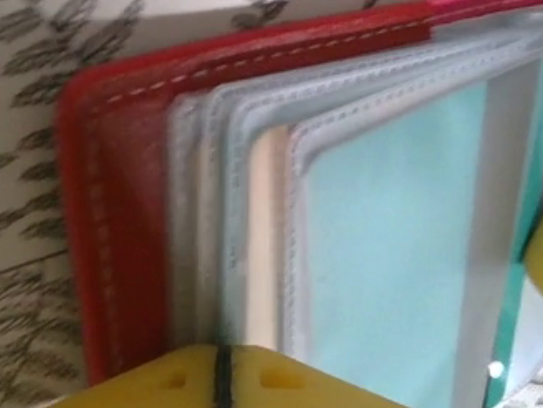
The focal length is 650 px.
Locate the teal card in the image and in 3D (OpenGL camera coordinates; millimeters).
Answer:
(401,239), at (21, -6, -110)

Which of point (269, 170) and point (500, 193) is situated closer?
point (269, 170)

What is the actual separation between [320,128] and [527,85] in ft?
0.155

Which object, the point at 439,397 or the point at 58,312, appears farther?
the point at 439,397

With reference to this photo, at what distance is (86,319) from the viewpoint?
0.084 meters

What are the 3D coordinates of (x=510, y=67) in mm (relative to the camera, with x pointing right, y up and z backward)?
(39, 22, -108)

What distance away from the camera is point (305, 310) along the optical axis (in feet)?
0.336

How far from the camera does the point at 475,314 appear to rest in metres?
0.140

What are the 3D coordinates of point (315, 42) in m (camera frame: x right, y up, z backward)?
(0.006, 0.022, -0.087)

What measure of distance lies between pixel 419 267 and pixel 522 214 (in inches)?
1.12

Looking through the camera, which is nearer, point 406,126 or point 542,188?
point 406,126

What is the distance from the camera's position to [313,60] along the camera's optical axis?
0.087 meters

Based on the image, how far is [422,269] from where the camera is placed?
0.388 ft

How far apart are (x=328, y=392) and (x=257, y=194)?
25 millimetres

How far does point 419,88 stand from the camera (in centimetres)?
9.6

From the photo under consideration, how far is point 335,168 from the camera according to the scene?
9.2 cm

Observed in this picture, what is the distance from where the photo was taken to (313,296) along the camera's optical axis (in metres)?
0.102

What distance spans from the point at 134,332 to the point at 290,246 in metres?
0.025
